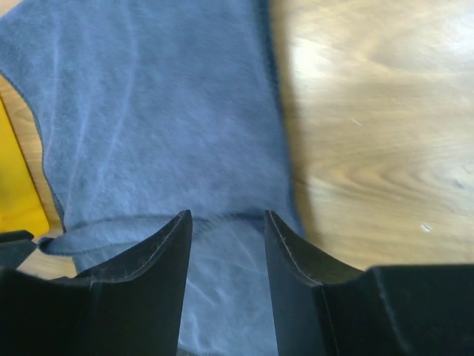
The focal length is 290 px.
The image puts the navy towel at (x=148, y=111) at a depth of 24.3 cm.
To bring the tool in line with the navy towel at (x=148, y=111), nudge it left.
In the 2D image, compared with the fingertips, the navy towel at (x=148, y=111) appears higher.
